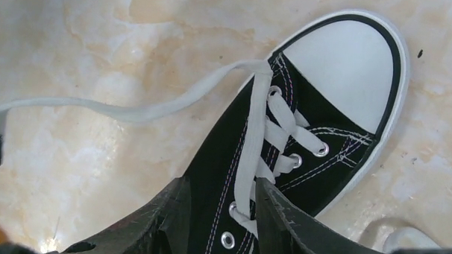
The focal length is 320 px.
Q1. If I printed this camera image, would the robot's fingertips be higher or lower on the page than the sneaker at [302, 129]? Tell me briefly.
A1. In the camera image, the robot's fingertips appear lower than the sneaker at [302, 129].

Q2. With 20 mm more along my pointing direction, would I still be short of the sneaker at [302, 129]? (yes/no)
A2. Yes

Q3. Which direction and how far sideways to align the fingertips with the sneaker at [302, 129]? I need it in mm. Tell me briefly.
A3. The lateral offset of the sneaker at [302, 129] from the gripper fingertips is 44 mm right.

